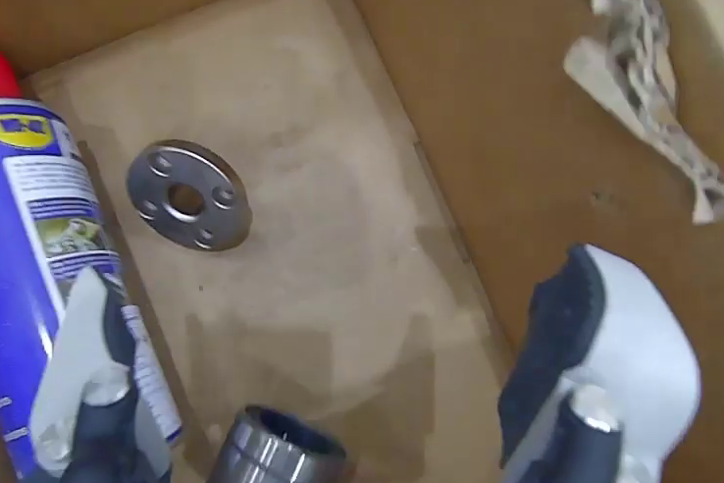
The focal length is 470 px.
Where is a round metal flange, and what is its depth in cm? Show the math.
Location: (184, 191)
Opposite edges: (143, 150), (237, 244)
Span in the image = √((237 - 143)² + (244 - 150)²) = 133 px
True span ≈ 6.0 cm
Distance from the camera = focal length · true span / span in the image = 470 · 6.0 / 133 = 21.2 cm
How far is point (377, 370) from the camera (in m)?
0.232
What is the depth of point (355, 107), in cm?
24.2
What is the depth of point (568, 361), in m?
0.082
